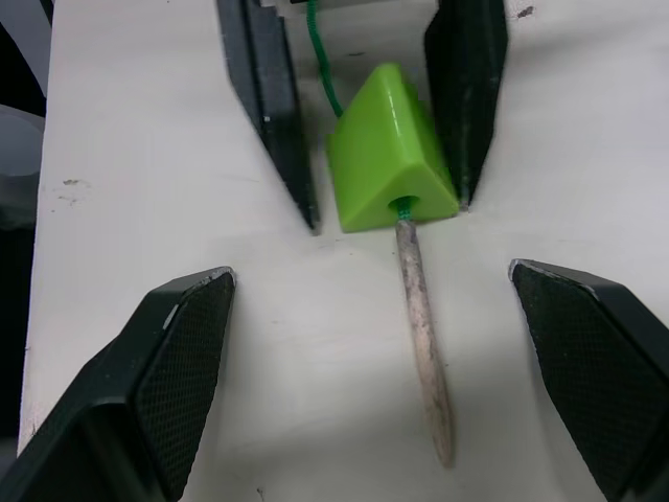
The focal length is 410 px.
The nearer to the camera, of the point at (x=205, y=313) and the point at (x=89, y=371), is the point at (x=89, y=371).
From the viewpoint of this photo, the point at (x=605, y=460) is 6.9 cm away.
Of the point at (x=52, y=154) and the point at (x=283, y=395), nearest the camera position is the point at (x=283, y=395).
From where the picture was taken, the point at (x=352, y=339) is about 9.8 cm away.
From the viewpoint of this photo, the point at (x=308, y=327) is 10.0 cm away.
